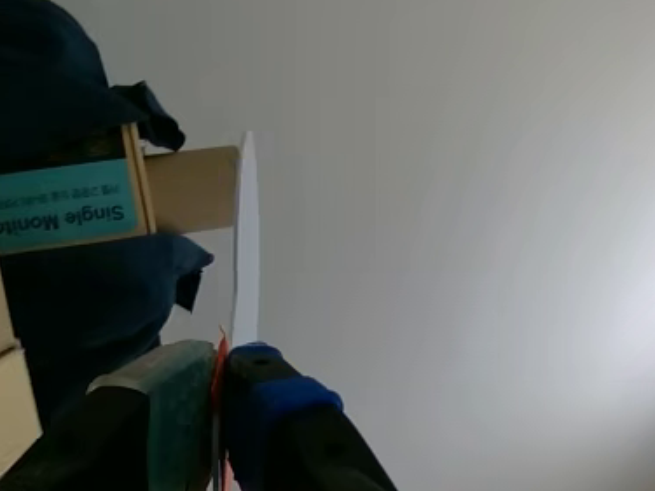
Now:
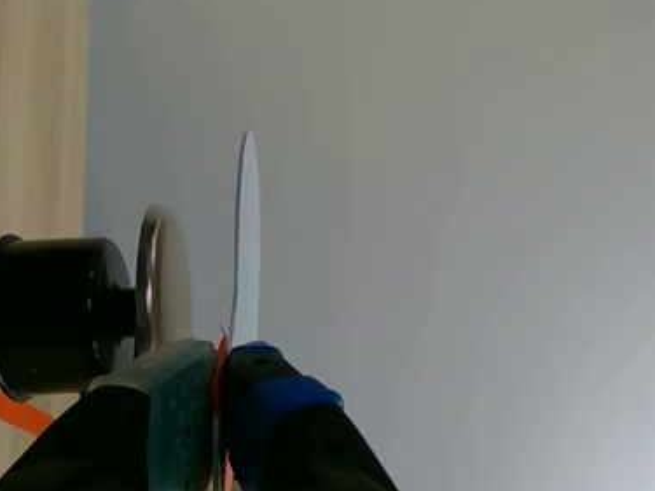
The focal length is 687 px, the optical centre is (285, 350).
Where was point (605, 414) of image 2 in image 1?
[559, 103]
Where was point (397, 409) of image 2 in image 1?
[340, 117]
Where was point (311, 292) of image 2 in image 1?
out of view
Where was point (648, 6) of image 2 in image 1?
out of view
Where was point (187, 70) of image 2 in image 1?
out of view
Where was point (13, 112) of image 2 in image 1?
out of view
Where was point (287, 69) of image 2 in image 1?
out of view
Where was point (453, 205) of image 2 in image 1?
out of view
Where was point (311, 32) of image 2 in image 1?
out of view
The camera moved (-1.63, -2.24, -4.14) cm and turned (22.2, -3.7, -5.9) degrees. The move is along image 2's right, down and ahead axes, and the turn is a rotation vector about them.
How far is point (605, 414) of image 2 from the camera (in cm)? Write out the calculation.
Same point in image 1: (559, 103)
Lens distortion: small
Corrected for the turn = (559, 103) rotated by (-22.2, 3.7, 5.9) degrees = (606, 406)
Shift in y = 406 - 414 = -8 px, too small to triangulate
Depth by eye ~ 116.3 cm
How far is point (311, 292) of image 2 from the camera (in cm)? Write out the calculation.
Same point in image 1: out of view, so can't triangulate
Depth by eye ~ 106.5 cm
